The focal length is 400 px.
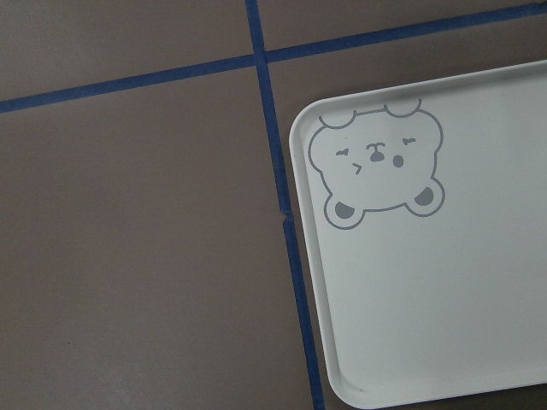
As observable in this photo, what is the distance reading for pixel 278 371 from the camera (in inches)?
13.97

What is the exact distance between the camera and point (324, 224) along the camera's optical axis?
34.4 centimetres

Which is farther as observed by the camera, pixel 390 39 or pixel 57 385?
pixel 57 385

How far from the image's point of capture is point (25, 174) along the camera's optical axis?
35.2 centimetres

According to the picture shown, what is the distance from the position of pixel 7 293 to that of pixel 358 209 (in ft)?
1.067

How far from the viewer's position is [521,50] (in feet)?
1.077

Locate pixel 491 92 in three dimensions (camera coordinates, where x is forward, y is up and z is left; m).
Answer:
(0.330, 0.095, -0.181)

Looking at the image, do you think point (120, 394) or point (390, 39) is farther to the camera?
point (120, 394)

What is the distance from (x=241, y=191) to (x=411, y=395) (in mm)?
232

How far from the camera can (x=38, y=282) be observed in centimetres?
35.9

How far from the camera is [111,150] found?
1.142ft

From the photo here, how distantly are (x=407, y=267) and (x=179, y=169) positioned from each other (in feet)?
0.706

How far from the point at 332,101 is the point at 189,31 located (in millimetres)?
135

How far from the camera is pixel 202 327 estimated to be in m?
0.355

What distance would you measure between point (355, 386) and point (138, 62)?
33.9 centimetres

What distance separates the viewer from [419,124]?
1.097 feet

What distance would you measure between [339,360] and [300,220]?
0.422 ft

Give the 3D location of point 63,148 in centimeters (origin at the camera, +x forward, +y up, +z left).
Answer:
(34.9, 5.2, 18.5)

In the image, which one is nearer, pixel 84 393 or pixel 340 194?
pixel 340 194

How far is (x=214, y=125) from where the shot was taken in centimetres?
34.3

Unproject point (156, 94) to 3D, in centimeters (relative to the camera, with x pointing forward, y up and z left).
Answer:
(34.3, 9.7, 10.1)
